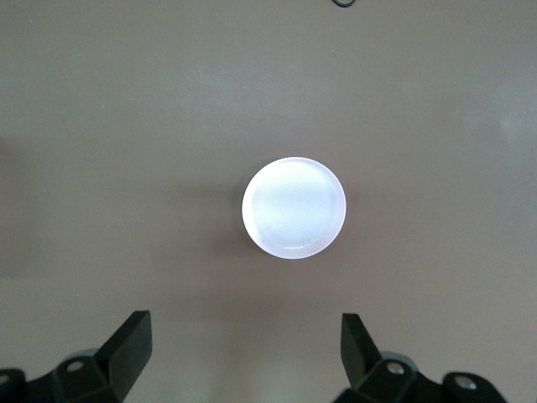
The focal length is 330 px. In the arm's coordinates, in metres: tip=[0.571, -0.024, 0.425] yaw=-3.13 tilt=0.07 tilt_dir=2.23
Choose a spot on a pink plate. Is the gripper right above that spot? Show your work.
Pink plate: pixel (294, 209)
Going straight down, the gripper lands at: (251, 195)
Error right in the picture ≈ 0.077 m
Error up in the picture ≈ -0.028 m
Picture right, in the arm's axes = (cos(yaw), sin(yaw)) = (cos(-3.13), sin(-3.13)) = (-1.000, -0.012)
Picture up, in the arm's axes = (-sin(yaw), cos(yaw)) = (0.012, -1.000)
Move = error right * picture right + error up * picture up = 0.077 * (-1.000, -0.012) + (-0.028) * (0.012, -1.000) = (-0.077, 0.027) m
Goal = tip + move = (0.571, -0.024) + (-0.077, 0.027) = (0.494, 0.003) m
Length of the move = sqrt((-0.077)^2 + 0.027^2) = 0.082 m
Lined up (within 0.02 m)? 0.082 >= 0.02, so no
